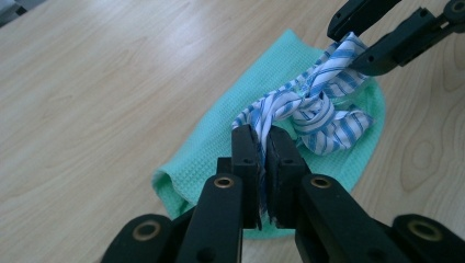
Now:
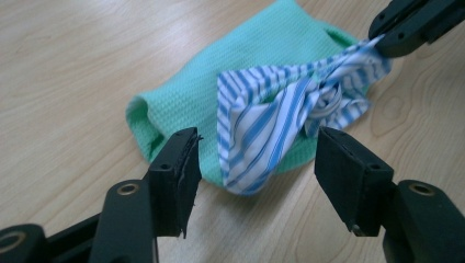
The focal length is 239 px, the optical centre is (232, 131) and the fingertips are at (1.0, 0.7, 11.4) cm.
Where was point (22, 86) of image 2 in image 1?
[53, 154]
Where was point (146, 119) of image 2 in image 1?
[171, 188]
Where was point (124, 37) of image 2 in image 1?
[141, 91]
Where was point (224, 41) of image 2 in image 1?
[233, 92]
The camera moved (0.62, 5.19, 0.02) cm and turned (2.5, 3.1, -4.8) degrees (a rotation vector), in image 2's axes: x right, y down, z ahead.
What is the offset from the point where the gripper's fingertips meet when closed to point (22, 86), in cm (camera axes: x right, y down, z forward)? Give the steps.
In image 1: (53, 154)
Lens distortion: small
With the camera's turn undone = (53, 154) rotated by (-2.5, -3.1, 4.8) degrees = (29, 149)
Disparity in y = 149 - 86 = 63 px
Pixels from centre = 149 - 131 = 18 px
Depth = (focal length * move down - pixels from centre * move ahead) / disparity = (239 * 5.19 - 18 * 0.02) / 63 = (1240.41 - 0.36) / 63 = 1240.05 / 63 = 19.7 cm
Right of the camera: about -17.5 cm
Down from the camera: about -3.8 cm
Offset = (right, down, depth) - fingertips = (-17.5, -3.8, 19.7) - (1.0, 0.7, 11.4) = (-18.5, -4.5, 8.3) cm
Between the fingers? no
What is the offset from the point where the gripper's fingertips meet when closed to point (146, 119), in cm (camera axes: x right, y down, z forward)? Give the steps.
In image 1: (171, 188)
Lens distortion: small
With the camera's turn undone = (171, 188) rotated by (-2.5, -3.1, 4.8) degrees = (151, 194)
Disparity in y = 194 - 119 = 75 px
Pixels from centre = 194 - 131 = 63 px
Depth = (focal length * move down - pixels from centre * move ahead) / disparity = (239 * 5.19 - 63 * 0.02) / 75 = (1240.41 - 1.26) / 75 = 1239.15 / 75 = 16.5 cm
Right of the camera = (x - centre x) * depth / focal length = (146 - 232) * 16.5 / 239 = -5.9 cm
Down from the camera = (y - centre y) * depth / focal length = (119 - 131) * 16.5 / 239 = -0.8 cm
Offset = (right, down, depth) - fingertips = (-5.9, -0.8, 16.5) - (1.0, 0.7, 11.4) = (-6.9, -1.5, 5.1) cm
Between the fingers? no
